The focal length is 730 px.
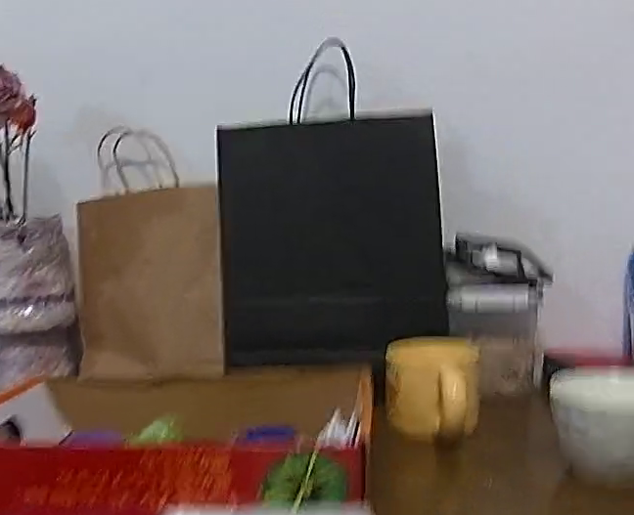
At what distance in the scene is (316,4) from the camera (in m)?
0.914

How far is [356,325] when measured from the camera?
0.815 m

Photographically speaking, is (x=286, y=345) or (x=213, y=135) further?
(x=213, y=135)

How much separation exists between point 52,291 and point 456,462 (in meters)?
0.555

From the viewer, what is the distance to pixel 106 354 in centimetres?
91.2

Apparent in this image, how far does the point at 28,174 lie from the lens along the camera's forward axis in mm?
975

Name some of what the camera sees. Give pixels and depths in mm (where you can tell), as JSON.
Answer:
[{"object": "white bowl", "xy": [612, 424], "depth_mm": 521}, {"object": "green bottle", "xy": [158, 430]}, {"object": "yellow mug", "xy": [432, 398], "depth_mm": 672}, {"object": "open red cardboard box", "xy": [128, 477], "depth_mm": 460}]

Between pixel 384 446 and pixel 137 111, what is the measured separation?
56.0 centimetres

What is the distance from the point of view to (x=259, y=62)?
0.927 m

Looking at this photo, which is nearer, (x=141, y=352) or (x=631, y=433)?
(x=631, y=433)

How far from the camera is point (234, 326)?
83.6 cm

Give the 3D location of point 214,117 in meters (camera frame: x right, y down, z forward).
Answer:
(-0.129, -0.184, 0.939)

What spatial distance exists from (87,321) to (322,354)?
0.328 metres

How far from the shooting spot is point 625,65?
2.843 ft

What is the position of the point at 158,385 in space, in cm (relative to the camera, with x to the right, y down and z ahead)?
(-15.3, 12.4, 69.1)

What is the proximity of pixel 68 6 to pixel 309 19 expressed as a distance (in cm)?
34.1

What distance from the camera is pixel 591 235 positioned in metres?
0.889

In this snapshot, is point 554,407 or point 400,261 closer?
point 554,407
